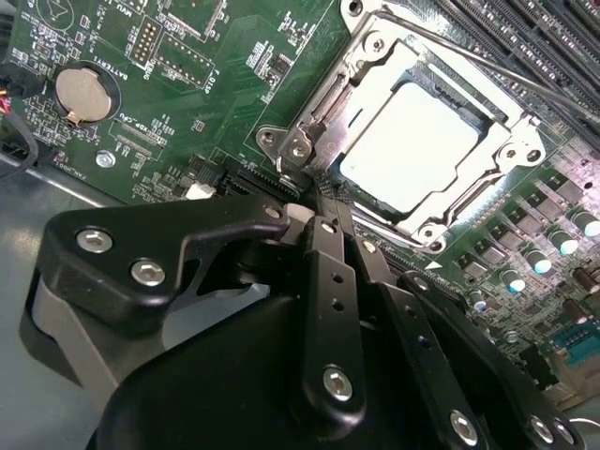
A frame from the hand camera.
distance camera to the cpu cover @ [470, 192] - 156 millimetres.
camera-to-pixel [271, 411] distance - 61 millimetres.
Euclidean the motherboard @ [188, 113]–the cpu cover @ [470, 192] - 120 millimetres.
